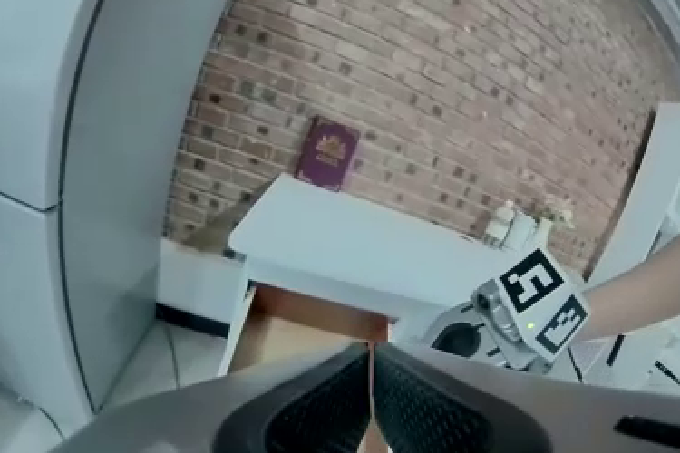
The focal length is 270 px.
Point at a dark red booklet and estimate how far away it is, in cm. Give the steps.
Pixel: (327, 153)
Endpoints: (302, 145), (350, 161)
Apparent size = sqrt((350 - 302)**2 + (161 - 145)**2) = 51 px
Real size ~ 16.6 cm
Distance = focal length * real size / apparent size = 270 * 16.6 / 51 = 87.9 cm
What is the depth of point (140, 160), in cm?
55.7
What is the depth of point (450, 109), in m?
0.957
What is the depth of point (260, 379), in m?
0.068
